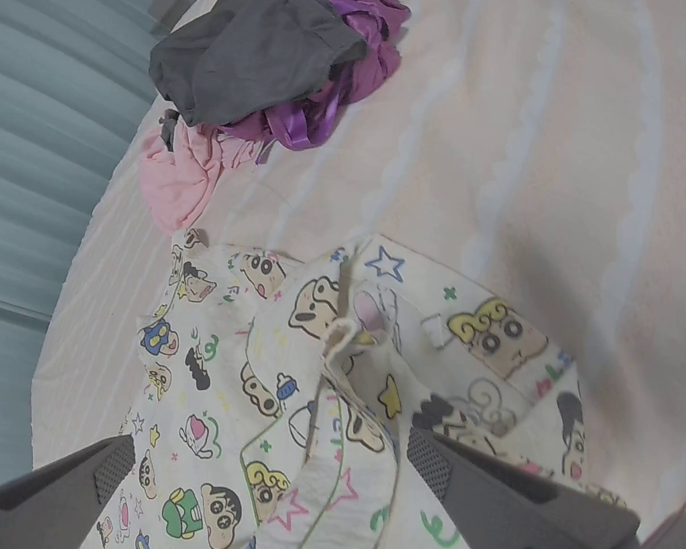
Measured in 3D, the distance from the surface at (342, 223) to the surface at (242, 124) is 179mm.
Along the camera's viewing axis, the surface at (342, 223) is 219mm out.
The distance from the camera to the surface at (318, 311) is 182mm.
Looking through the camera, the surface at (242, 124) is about 290mm away.
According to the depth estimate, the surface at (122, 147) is 1072mm from the camera.
